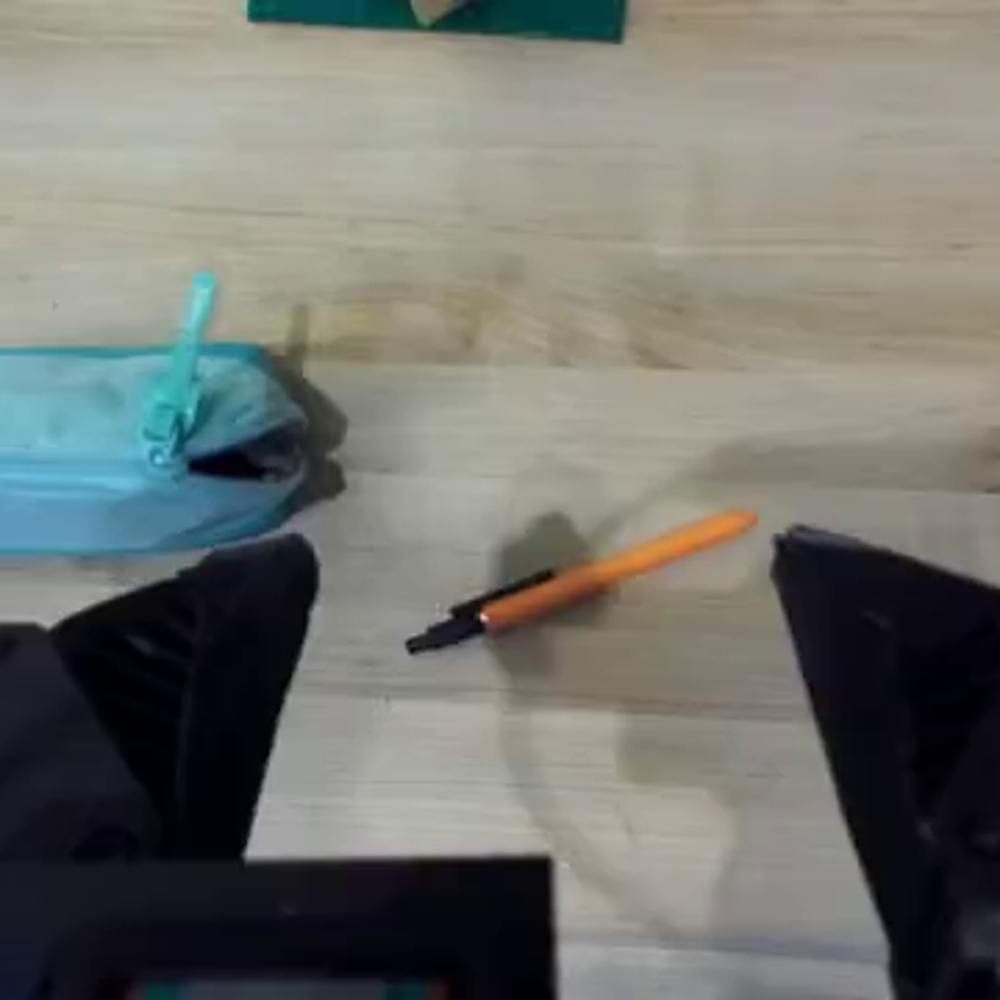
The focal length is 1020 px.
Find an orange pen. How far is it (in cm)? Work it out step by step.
Pixel: (554, 587)
Edges: (406, 645), (755, 514)
Size in the image = sqrt((755 - 406)^2 + (645 - 514)^2) = 373 px
Actual size ≈ 14.6 cm
Distance from the camera = focal length * actual size / size in the image = 1020 * 14.6 / 373 = 39.9 cm
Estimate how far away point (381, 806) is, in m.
0.407
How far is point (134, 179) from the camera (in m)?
0.436
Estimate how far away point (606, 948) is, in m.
0.394
